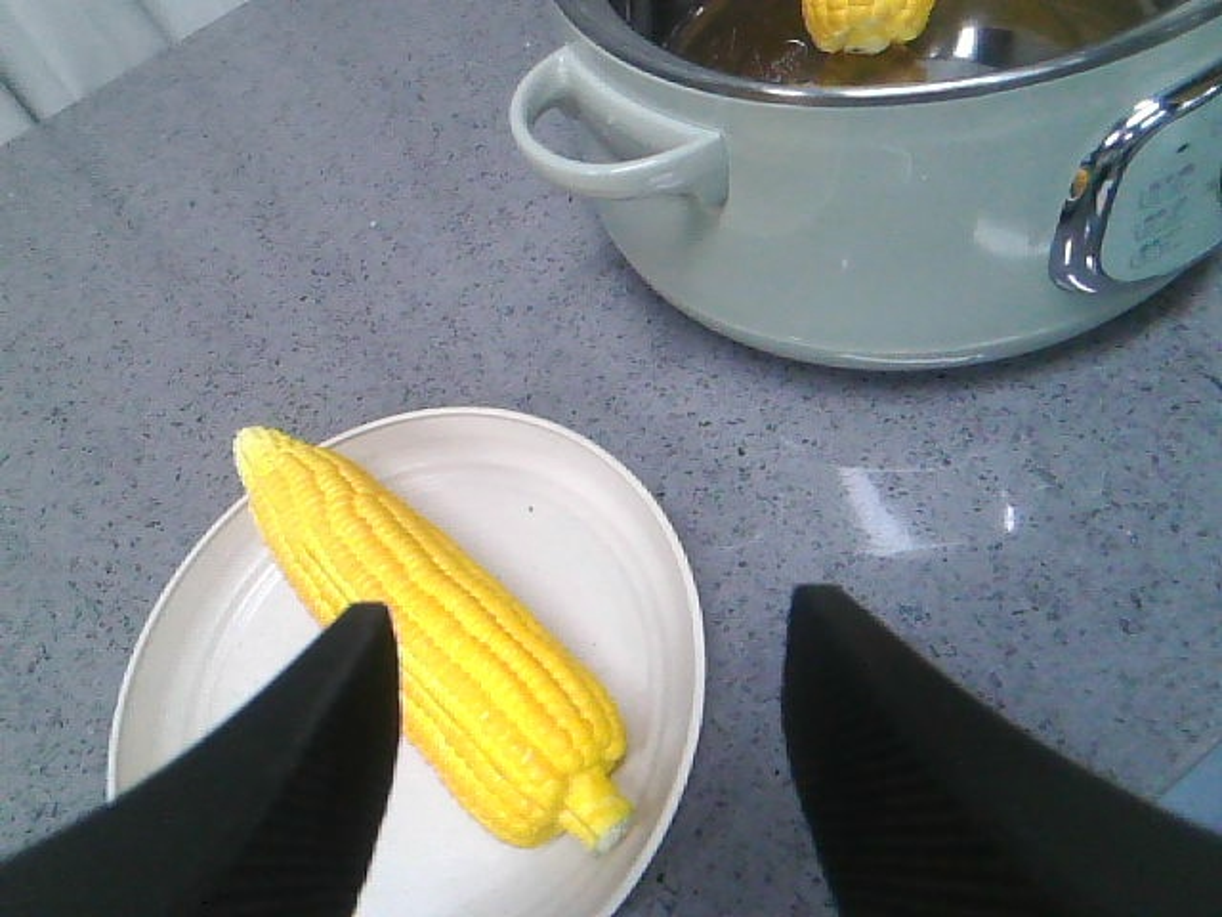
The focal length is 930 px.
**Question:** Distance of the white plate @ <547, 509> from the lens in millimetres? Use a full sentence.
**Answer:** From the viewpoint of this photo, the white plate @ <547, 509> is 340 millimeters away.

